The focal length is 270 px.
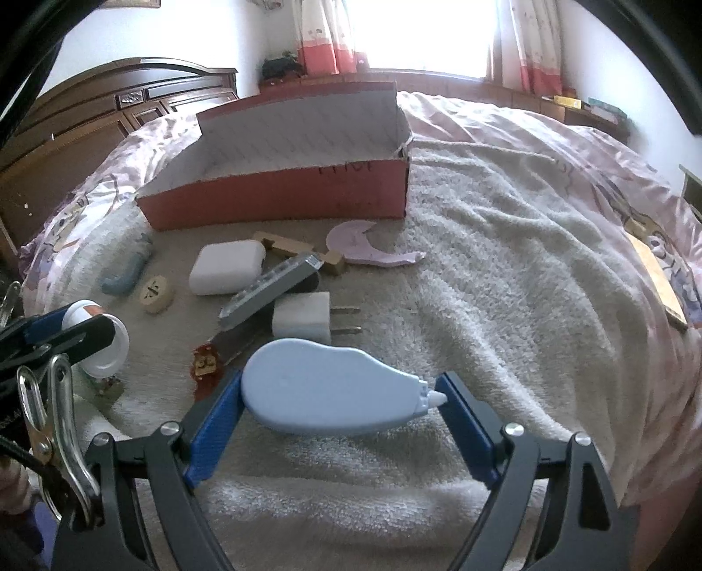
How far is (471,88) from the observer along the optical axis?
1.559 metres

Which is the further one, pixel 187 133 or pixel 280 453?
pixel 187 133

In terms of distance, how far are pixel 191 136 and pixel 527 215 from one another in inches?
31.71

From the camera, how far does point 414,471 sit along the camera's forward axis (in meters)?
0.101

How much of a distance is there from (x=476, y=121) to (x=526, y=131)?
0.302 feet

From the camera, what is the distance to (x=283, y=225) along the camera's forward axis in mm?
214

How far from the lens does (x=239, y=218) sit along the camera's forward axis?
0.223 m

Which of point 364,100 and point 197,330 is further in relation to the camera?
point 364,100

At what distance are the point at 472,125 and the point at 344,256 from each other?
0.379 m

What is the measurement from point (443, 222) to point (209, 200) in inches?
7.91

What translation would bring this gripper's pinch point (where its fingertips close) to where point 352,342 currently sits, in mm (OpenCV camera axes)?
(6, -14, 16)

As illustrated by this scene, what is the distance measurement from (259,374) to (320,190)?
14.4 centimetres

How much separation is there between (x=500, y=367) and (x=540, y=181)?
0.269 metres

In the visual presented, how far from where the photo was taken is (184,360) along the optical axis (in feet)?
0.484

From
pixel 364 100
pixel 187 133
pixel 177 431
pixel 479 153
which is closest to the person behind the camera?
pixel 177 431

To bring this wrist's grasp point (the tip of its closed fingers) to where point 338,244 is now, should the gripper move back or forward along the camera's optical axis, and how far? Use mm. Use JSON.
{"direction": "forward", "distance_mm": 57}

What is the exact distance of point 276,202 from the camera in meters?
0.204

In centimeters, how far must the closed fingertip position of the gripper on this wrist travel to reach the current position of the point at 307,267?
5.7

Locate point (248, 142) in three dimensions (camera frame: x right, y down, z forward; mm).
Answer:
(-127, -221, 314)

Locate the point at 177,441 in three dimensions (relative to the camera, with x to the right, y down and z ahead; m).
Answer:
(-0.050, 0.043, 0.063)

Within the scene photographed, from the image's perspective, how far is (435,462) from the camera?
0.334ft

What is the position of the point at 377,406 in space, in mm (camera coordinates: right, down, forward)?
(14, 40, 96)

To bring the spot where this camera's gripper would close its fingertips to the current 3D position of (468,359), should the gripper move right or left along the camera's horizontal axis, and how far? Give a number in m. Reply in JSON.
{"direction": "right", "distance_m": 0.066}

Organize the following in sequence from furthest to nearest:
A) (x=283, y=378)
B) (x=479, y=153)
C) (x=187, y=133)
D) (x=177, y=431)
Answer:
1. (x=187, y=133)
2. (x=479, y=153)
3. (x=283, y=378)
4. (x=177, y=431)

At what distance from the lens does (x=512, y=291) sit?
0.500 feet

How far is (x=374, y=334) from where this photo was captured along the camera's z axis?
0.482 ft

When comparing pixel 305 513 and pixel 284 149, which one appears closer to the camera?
pixel 305 513
